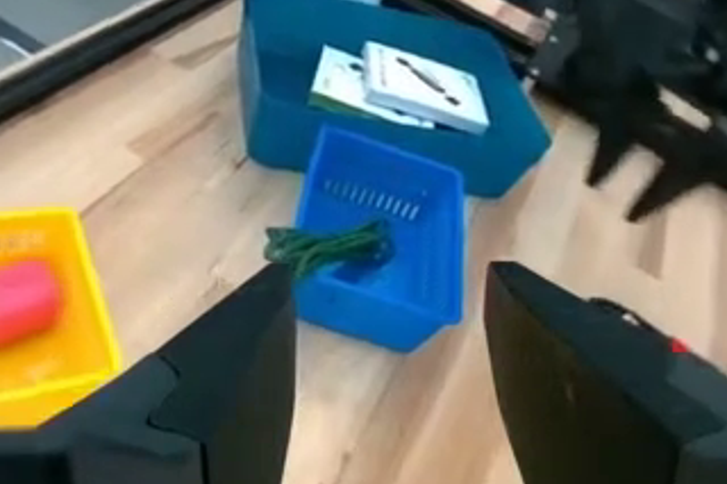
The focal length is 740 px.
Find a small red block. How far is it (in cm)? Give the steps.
Location: (12, 289)
Endpoints: (5, 267), (28, 334)
Apparent span = √((28 − 5)² + (334 − 267)²) = 71 px
True span ≈ 3.8 cm
Distance = focal length × true span / apparent span = 740 × 3.8 / 71 = 39.6 cm
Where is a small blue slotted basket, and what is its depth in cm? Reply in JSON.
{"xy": [389, 301], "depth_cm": 44.4}
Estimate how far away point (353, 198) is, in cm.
58.1
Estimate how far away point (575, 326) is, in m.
0.083
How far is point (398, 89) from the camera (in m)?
0.671
